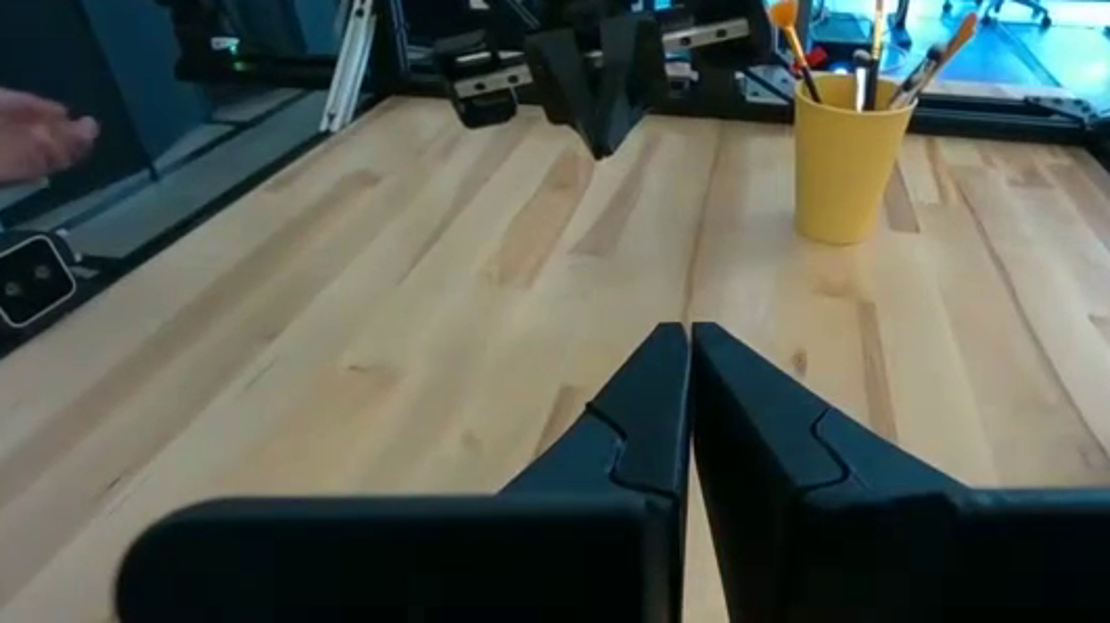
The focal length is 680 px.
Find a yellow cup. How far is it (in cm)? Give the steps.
Pixel: (847, 143)
Endpoints: (797, 159), (895, 159)
Apparent size = 895 - 797 = 98 px
Physical size: about 6.5 cm
Depth = focal length * physical size / apparent size = 680 * 6.5 / 98 = 45.1 cm
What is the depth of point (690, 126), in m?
0.696
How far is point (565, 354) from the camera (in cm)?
39.3
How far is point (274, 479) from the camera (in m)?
0.315
